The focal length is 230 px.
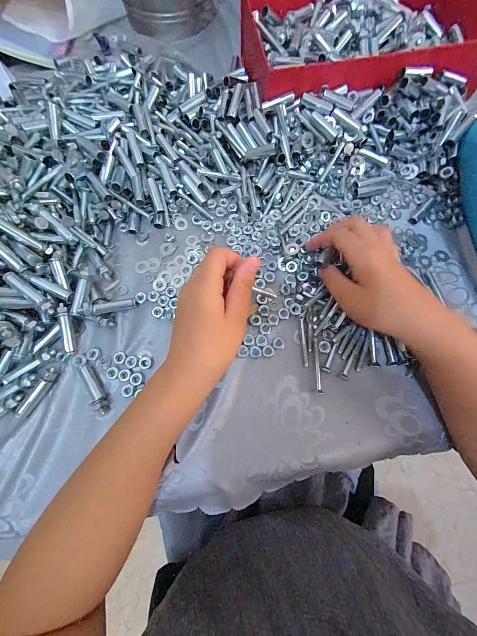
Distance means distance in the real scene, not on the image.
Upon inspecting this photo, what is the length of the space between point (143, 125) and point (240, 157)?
128 millimetres

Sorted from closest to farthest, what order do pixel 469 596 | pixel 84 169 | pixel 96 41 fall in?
pixel 84 169
pixel 96 41
pixel 469 596

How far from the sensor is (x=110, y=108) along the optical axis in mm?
307

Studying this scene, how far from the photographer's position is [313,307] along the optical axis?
0.26m

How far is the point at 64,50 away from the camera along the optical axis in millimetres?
379

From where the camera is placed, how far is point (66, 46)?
14.91 inches

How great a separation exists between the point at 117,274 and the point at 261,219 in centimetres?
18.9

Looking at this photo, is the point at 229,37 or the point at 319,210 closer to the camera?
the point at 319,210

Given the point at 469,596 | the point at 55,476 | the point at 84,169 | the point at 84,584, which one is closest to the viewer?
the point at 84,584

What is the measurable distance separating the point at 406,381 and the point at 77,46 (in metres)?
0.69

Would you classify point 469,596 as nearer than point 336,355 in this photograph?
No

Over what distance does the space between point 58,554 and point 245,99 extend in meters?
0.49

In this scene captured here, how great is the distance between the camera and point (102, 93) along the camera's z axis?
12.29 inches

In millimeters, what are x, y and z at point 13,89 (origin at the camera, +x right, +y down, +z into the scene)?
(-322, -327, 333)

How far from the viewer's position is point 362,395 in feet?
0.80

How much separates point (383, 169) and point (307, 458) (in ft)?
1.20

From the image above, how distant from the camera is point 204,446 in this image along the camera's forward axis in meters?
0.23

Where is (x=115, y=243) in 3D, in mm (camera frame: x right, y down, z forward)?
(-155, -94, 293)

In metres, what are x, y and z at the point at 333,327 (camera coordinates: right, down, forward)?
(0.104, 0.010, 0.253)

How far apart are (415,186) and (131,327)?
1.314 ft

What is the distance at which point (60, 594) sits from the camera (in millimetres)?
161

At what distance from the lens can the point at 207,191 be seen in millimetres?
306

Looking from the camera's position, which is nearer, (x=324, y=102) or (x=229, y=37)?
(x=324, y=102)
